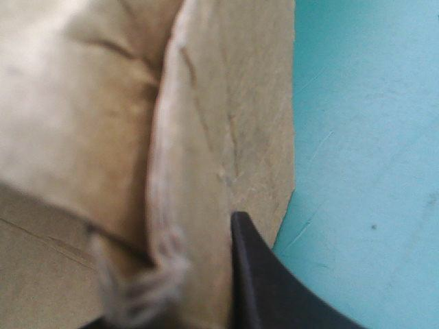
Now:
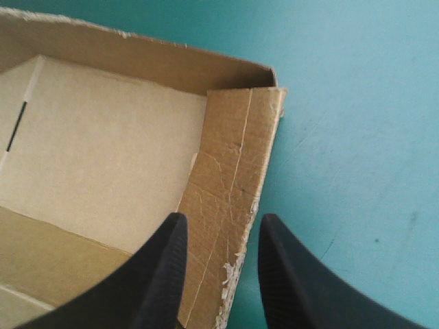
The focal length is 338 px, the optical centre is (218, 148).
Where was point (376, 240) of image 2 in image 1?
[373, 227]
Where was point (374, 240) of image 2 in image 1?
[370, 227]
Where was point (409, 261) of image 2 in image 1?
[423, 263]
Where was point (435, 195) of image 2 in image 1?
out of view
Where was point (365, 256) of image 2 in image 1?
[354, 247]
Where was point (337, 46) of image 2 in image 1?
out of view
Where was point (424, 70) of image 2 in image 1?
out of view
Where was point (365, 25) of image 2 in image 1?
out of view
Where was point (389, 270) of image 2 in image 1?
[391, 273]
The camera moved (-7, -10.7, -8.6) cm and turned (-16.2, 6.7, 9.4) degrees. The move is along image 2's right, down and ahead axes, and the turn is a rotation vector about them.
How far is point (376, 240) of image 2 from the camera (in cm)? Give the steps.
Same point in image 1: (373, 227)
Lens distortion: small
Corrected for the turn = (373, 227) rotated by (16.2, -6.7, -9.4) degrees = (328, 107)
Parallax in y = 107 - 240 = -133 px
Pixels from centre = 107 - 148 = -41 px
Depth = (focal length * move down - pixels from centre * move ahead) / parallax = (338 * (-10.7) - (-41) * (-8.6)) / (-133) = (-3616.6 - 352.6) / (-133) = -3969.2 / (-133) = 29.8 cm
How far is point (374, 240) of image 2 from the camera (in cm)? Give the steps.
Same point in image 1: (370, 227)
Lens distortion: small
Corrected for the turn = (370, 227) rotated by (16.2, -6.7, -9.4) degrees = (325, 108)
Parallax in y = 108 - 240 = -132 px
Pixels from centre = 108 - 148 = -40 px
Depth = (focal length * move down - pixels from centre * move ahead) / parallax = (338 * (-10.7) - (-40) * (-8.6)) / (-132) = (-3616.6 - 344) / (-132) = -3960.6 / (-132) = 30.0 cm
